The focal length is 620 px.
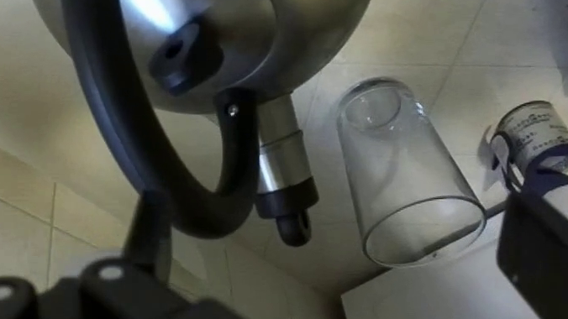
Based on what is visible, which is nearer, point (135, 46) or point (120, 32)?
point (120, 32)

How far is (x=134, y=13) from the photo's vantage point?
252 mm

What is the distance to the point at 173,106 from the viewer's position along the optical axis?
0.301m

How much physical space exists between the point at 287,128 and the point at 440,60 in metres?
0.222

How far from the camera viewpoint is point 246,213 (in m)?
0.247

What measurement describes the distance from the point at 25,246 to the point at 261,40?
0.752 ft

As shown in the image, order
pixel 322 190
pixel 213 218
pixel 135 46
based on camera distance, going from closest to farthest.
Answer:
pixel 213 218
pixel 135 46
pixel 322 190

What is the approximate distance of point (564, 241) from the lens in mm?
139

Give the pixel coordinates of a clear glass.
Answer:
(406,174)

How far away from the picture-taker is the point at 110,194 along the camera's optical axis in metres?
0.490

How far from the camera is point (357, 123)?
1.618ft

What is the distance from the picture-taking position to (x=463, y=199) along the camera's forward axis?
420mm

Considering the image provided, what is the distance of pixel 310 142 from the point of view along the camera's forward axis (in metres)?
0.547

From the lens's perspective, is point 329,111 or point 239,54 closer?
point 239,54

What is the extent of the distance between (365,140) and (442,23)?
0.103 m

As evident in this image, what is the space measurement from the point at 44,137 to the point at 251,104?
21.8cm

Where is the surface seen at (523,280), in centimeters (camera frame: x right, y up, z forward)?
(5.7, -2.9, 15.6)

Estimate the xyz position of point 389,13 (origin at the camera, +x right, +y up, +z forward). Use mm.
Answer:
(75, 106, 457)
